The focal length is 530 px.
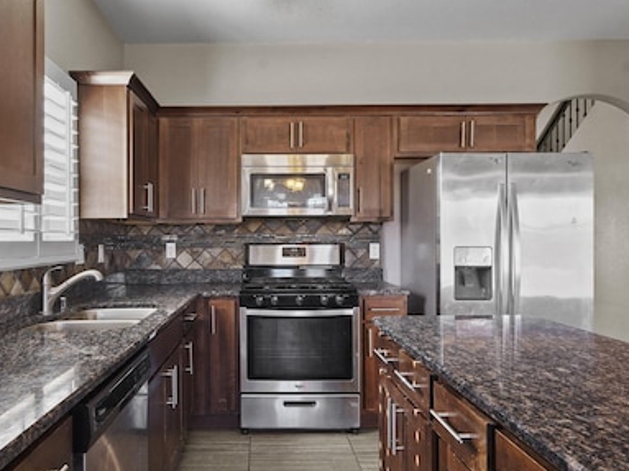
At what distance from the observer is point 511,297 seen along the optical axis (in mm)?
3526

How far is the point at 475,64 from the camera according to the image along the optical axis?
4271mm

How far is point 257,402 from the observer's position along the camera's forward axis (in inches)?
137

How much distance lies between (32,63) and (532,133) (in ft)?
11.3

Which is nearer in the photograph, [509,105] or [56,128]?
[56,128]

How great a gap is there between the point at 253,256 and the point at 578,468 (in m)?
3.31

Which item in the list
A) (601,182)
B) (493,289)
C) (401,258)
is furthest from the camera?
(601,182)

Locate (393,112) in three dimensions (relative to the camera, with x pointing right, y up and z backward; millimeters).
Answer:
(557, 894, -4006)

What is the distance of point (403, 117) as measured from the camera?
4013mm

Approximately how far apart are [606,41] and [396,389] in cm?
366

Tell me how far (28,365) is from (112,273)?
2.33 m

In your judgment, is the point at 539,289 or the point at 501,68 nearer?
the point at 539,289

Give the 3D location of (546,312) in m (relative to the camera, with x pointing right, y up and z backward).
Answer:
(1.45, -0.50, -3.56)

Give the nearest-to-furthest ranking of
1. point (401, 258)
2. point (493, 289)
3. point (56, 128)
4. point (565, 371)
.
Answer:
point (565, 371)
point (56, 128)
point (493, 289)
point (401, 258)

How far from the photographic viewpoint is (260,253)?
4.04 meters

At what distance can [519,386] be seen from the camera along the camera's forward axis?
128 centimetres

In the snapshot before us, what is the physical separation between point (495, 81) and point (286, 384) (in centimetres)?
277

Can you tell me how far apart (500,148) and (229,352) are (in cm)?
242

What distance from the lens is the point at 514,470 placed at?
1.11 metres

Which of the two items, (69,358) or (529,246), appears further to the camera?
(529,246)

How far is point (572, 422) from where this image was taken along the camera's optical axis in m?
1.04

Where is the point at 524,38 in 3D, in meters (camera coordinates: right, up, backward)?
(1.56, 1.48, -4.27)

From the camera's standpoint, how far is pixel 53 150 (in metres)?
2.55
